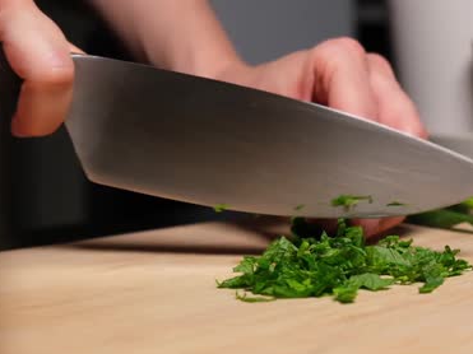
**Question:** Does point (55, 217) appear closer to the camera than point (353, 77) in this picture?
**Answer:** nope

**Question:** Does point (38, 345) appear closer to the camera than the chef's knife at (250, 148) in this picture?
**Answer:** yep

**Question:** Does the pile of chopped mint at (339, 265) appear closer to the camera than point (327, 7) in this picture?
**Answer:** yep

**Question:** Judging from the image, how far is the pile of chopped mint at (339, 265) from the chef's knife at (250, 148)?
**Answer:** 3.0 inches

